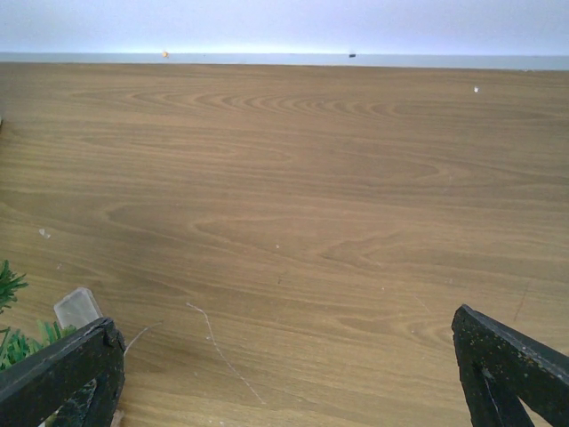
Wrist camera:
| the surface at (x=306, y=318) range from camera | 31.4 centimeters |
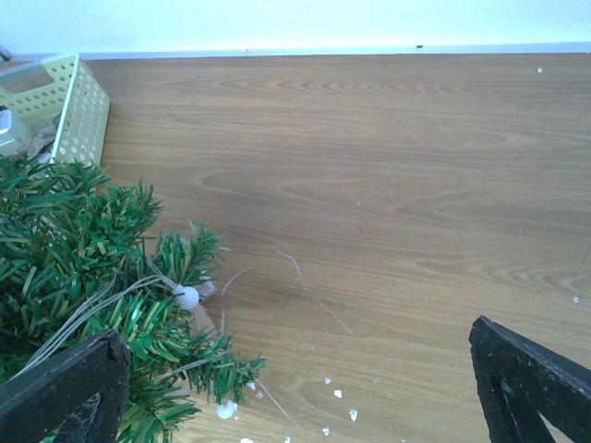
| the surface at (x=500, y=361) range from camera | 8.0 centimeters |
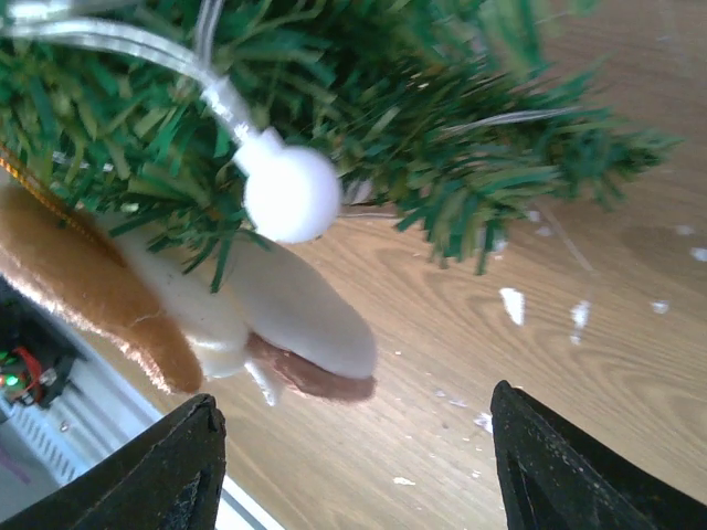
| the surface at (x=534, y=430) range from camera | 7.3 centimeters |
